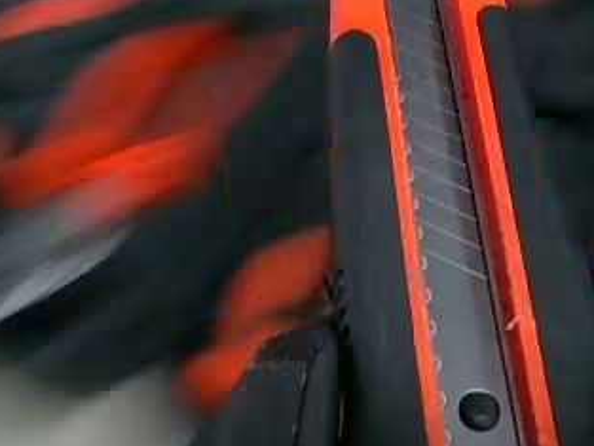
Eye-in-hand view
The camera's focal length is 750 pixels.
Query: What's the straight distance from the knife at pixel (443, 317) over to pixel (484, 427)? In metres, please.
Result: 0.017 metres
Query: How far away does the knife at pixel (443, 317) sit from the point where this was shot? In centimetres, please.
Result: 9.5 centimetres
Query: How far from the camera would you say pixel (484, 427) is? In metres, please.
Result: 0.084 metres
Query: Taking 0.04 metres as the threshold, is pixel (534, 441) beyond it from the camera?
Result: yes
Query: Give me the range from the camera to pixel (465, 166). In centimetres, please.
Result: 11.2 centimetres
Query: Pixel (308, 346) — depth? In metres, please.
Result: 0.085 metres
